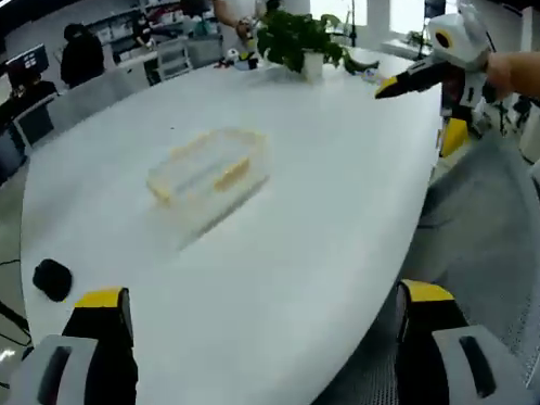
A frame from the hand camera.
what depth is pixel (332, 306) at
236 millimetres.
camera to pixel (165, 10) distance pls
3130 millimetres.
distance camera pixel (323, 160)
424 millimetres.
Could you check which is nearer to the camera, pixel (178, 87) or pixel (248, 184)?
Pixel (248, 184).
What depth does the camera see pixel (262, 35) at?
688 millimetres.
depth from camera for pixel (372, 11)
3458 millimetres.
